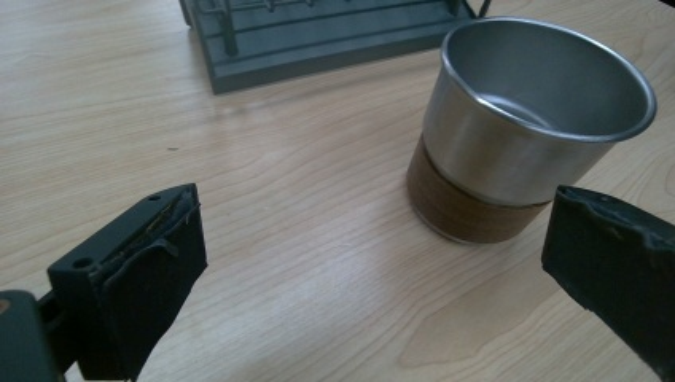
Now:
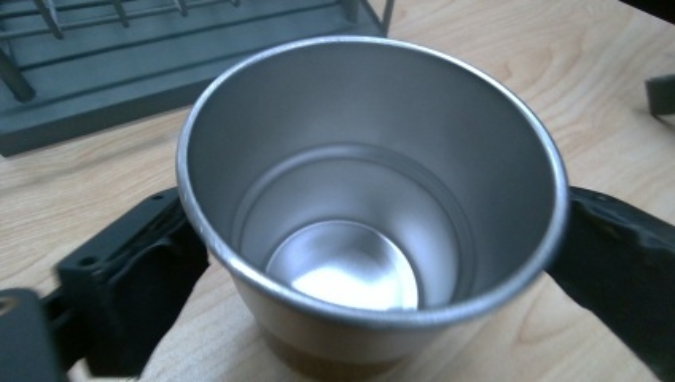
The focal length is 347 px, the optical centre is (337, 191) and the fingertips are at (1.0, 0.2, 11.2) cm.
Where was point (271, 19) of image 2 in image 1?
[389, 10]
